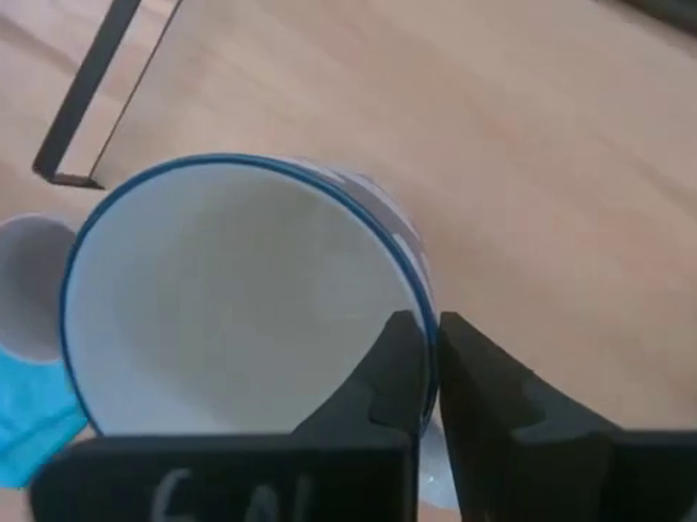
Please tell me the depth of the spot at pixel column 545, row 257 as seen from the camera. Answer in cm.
21.2 centimeters
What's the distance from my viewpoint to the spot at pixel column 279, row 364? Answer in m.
0.147 meters
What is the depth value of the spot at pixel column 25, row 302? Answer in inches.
14.7 inches
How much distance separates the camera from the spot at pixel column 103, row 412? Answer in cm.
12.2 centimeters
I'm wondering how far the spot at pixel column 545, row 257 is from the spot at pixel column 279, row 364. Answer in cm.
13.3 centimeters
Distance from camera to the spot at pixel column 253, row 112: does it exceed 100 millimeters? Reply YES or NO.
YES
